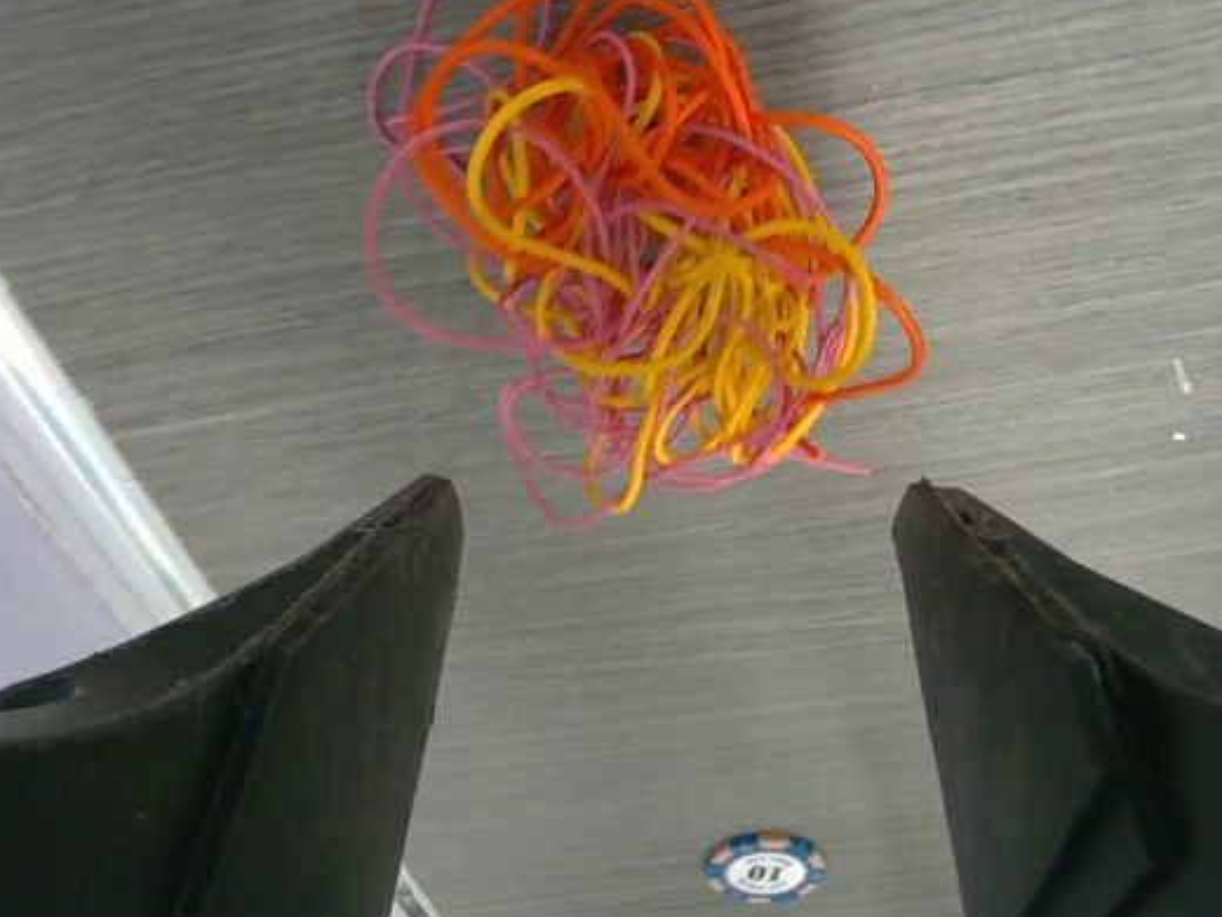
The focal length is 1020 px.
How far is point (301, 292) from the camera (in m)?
0.211
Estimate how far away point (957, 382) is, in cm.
22.5
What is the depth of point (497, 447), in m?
0.236
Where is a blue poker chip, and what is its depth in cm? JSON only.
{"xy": [767, 866], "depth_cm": 34.3}
